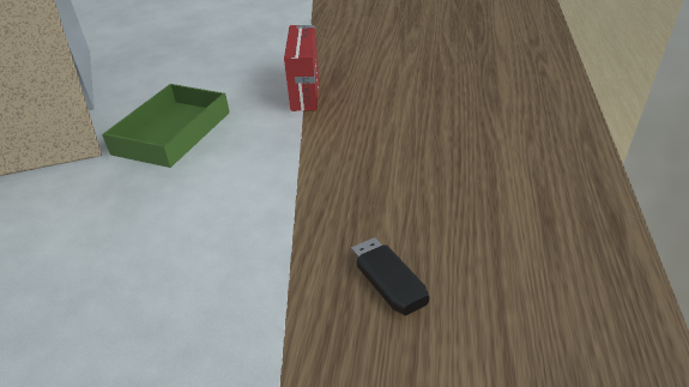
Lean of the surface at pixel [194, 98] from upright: 1 deg
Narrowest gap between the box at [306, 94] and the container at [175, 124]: 1.6 inches
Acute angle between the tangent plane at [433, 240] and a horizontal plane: 0 deg
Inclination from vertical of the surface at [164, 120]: 89 deg
